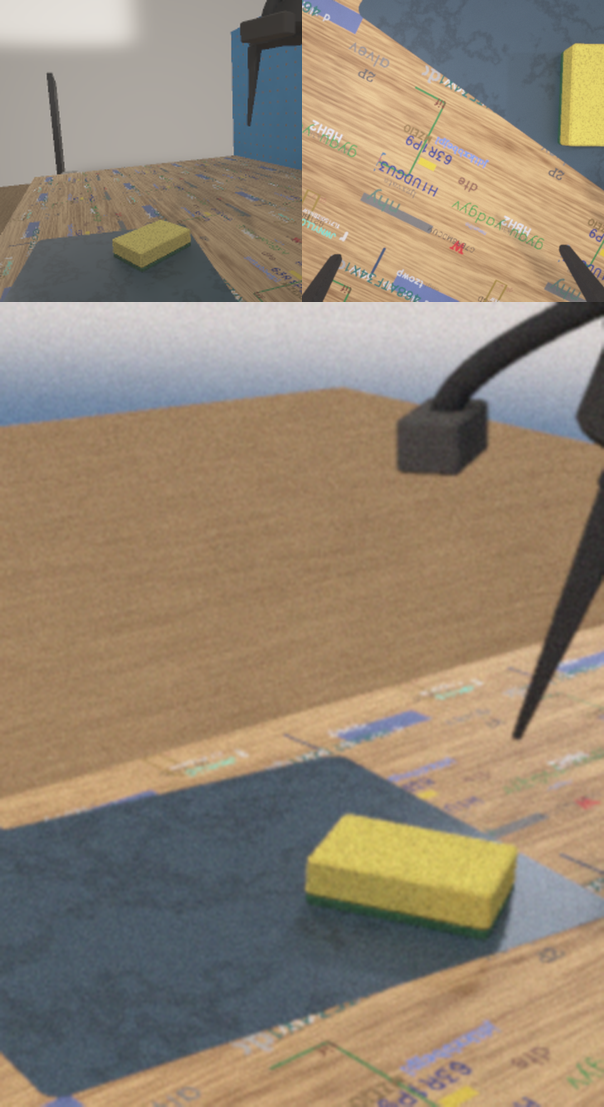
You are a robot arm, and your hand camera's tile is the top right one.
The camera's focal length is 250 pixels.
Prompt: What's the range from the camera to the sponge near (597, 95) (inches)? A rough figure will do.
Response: approx. 11 in

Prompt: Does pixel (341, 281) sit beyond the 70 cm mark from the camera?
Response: no

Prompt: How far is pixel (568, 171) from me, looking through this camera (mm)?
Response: approx. 309 mm

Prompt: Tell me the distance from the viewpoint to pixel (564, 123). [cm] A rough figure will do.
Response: approx. 29 cm

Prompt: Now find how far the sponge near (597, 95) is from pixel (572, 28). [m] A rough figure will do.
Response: approx. 0.09 m

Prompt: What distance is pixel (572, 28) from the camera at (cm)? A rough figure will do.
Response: approx. 30 cm

